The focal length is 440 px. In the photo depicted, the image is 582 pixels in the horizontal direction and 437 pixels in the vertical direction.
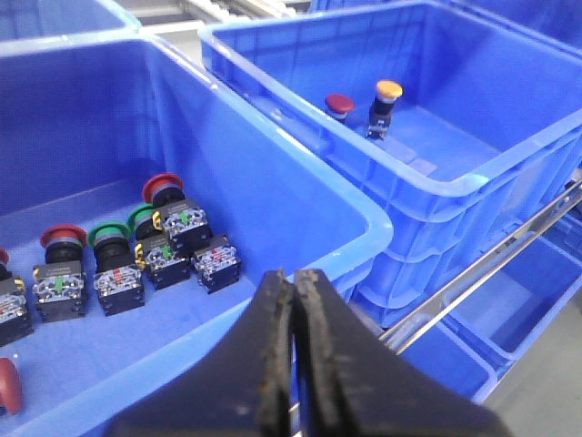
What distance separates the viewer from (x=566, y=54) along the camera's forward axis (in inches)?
23.12

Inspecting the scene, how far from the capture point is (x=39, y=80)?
1.269 feet

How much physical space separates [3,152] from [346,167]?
0.30 m

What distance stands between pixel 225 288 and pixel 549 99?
1.669 ft

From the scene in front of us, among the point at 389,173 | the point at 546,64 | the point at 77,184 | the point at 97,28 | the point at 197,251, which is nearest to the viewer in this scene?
the point at 389,173

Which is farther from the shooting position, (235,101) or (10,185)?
(10,185)

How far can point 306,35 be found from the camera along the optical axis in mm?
563

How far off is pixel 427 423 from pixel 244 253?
0.37m

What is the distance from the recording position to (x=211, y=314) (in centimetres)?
39.0

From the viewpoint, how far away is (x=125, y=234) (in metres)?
0.42

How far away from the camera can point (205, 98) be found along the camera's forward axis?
0.38 m

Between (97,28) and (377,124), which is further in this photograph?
(377,124)

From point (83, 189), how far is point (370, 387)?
0.48 m

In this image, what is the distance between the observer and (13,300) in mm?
345

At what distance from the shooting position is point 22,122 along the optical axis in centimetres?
39.7

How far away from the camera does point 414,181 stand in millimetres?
307

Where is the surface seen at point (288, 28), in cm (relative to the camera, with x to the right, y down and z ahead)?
(-0.4, -20.4, 54.0)

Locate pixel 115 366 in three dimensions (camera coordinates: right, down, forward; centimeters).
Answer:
(-13.5, 12.8, 34.3)

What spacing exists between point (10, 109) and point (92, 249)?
0.14 m

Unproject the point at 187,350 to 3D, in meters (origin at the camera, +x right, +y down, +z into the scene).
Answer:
(-0.045, 0.065, 0.193)

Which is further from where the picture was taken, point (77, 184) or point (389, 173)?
point (77, 184)

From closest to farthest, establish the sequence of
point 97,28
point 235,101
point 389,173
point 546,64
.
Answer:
point 389,173 → point 235,101 → point 97,28 → point 546,64

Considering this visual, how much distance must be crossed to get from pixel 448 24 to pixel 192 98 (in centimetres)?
47.3
